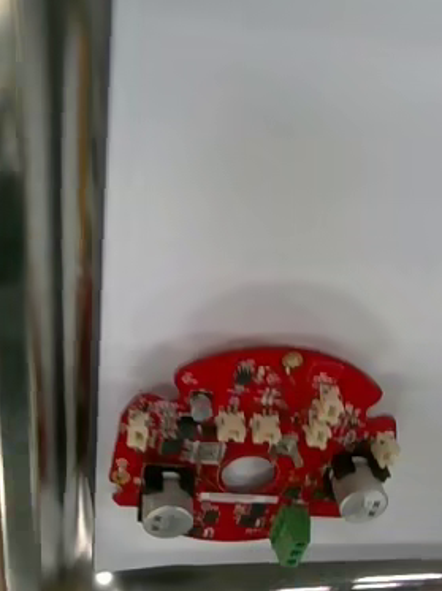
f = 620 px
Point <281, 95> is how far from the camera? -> Roughly 16.6 cm from the viewpoint.
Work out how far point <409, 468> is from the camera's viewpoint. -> 22.5 cm.
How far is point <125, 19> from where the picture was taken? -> Roughly 15.2 cm.
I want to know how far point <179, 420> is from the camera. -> 18.7 cm from the camera.
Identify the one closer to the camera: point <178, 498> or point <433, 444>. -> Should be point <178, 498>.
